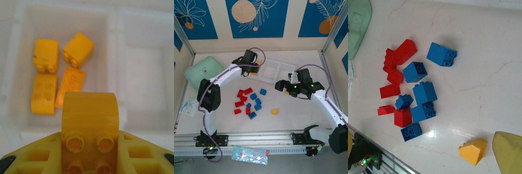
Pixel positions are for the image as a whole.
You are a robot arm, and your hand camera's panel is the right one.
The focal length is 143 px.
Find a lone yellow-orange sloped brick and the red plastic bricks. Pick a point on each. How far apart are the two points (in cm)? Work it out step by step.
Lone yellow-orange sloped brick: at (472, 151), depth: about 21.6 cm
Red plastic bricks: at (395, 78), depth: about 35.6 cm
Difference in the image plane: about 18.7 cm
Depth difference = 35.6 - 21.6 = 14.0 cm
Distance = sqrt(difference in the image plane^2 + depth difference^2) = sqrt(18.7^2 + 14.0^2) = 23.4 cm
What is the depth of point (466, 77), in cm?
24.9
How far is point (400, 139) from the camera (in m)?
0.392
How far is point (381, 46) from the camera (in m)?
0.432
